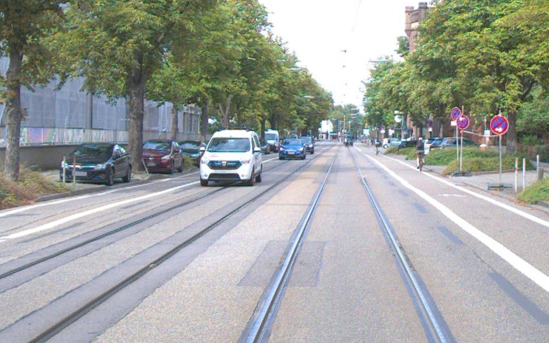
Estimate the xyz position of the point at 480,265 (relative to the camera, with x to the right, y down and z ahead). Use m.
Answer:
(2.54, 1.11, 11.23)

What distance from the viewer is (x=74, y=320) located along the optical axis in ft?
26.5

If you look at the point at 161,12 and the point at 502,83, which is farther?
the point at 502,83

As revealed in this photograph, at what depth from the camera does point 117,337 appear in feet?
23.6

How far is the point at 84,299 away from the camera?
28.9ft

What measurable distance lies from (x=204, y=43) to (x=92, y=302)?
128 feet

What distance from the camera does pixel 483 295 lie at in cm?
895

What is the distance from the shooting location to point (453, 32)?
43.2 metres

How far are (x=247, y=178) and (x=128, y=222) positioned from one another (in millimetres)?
13278

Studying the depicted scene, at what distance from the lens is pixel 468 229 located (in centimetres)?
1595

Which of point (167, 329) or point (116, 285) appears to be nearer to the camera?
point (167, 329)

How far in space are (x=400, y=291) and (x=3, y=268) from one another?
15.8 ft

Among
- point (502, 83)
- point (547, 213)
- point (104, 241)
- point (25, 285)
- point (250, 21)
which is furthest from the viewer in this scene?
point (250, 21)

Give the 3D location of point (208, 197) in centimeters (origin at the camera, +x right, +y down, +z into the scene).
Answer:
(-171, 65, 2404)

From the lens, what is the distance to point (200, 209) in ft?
65.3

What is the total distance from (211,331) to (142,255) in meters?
4.91

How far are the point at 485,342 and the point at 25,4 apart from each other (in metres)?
19.4

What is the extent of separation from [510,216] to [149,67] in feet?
71.5

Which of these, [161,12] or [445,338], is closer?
[445,338]

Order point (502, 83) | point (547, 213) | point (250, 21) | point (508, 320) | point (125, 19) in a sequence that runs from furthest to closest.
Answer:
point (250, 21)
point (502, 83)
point (125, 19)
point (547, 213)
point (508, 320)

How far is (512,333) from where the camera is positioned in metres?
7.17

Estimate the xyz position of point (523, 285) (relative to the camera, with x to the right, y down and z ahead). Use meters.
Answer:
(2.68, 1.17, 9.72)

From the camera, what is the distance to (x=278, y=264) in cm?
1130
